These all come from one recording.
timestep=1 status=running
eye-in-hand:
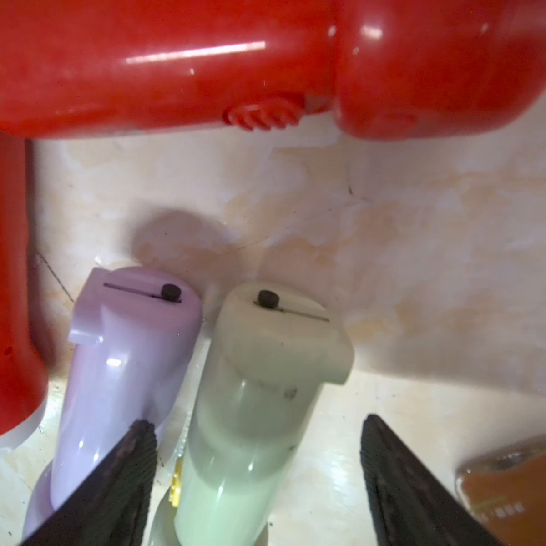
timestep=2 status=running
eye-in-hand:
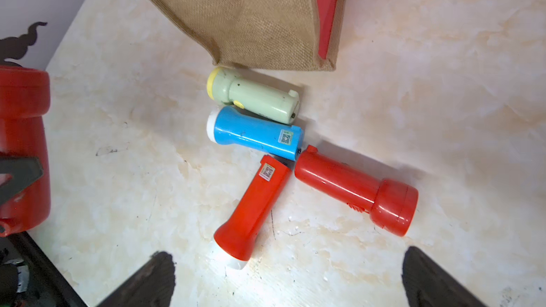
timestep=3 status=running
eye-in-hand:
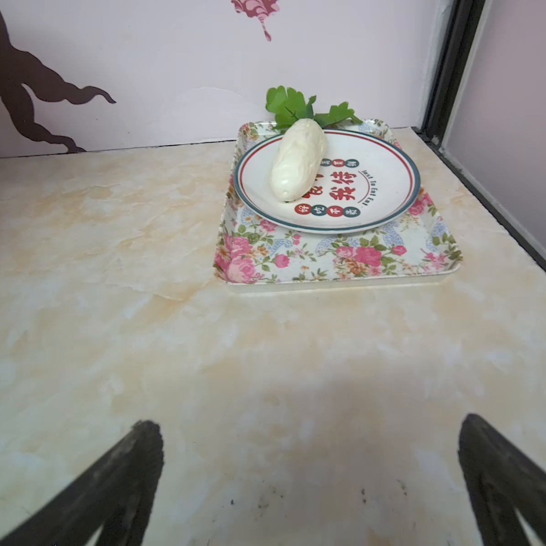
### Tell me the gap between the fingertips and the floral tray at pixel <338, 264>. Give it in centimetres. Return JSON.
{"value_cm": 19.3}

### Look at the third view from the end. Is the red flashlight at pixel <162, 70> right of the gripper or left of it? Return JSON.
{"value": "left"}

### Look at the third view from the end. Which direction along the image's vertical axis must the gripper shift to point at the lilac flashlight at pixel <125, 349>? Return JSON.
{"value": "up"}

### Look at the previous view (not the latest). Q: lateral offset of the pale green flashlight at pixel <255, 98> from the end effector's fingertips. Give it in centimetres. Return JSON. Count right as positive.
{"right_cm": -4.3}

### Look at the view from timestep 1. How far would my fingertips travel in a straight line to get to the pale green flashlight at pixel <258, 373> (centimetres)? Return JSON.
{"value_cm": 2.8}

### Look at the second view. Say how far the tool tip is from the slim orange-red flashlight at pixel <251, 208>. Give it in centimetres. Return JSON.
{"value_cm": 17.6}

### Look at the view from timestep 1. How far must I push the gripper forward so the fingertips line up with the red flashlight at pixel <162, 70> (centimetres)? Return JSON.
{"value_cm": 0.7}

